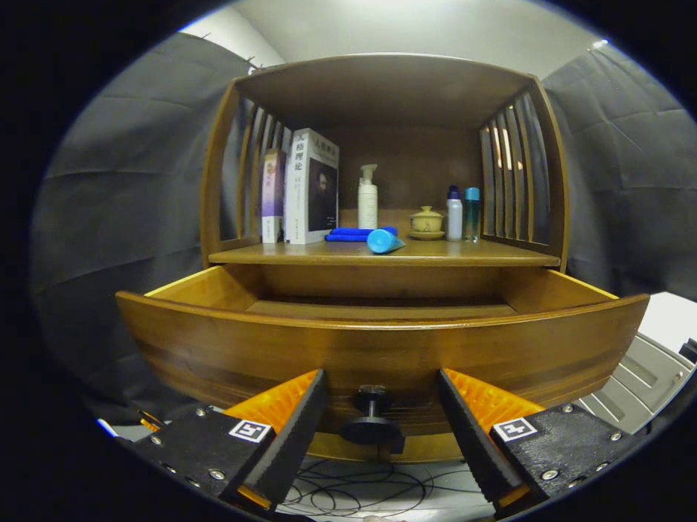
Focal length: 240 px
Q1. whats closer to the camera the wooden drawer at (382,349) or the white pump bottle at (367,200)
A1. wooden drawer

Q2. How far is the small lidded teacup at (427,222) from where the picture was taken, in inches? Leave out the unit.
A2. 19.4

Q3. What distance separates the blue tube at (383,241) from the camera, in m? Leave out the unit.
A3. 0.299

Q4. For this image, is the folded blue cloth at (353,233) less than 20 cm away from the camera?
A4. no

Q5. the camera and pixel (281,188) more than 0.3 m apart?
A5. yes

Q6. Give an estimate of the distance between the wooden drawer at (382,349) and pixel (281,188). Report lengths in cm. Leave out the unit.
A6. 47.1

